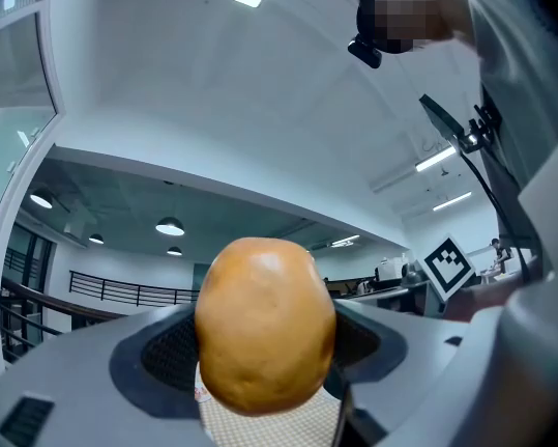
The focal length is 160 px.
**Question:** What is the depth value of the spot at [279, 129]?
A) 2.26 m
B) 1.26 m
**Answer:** A)

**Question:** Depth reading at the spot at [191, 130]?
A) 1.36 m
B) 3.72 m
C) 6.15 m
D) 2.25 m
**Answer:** A)

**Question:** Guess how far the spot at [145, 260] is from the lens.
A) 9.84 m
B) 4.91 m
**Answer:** B)

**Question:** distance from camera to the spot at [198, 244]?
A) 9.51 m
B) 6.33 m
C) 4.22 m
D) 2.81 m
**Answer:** B)

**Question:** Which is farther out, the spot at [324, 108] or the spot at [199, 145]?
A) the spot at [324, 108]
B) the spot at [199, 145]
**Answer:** A)

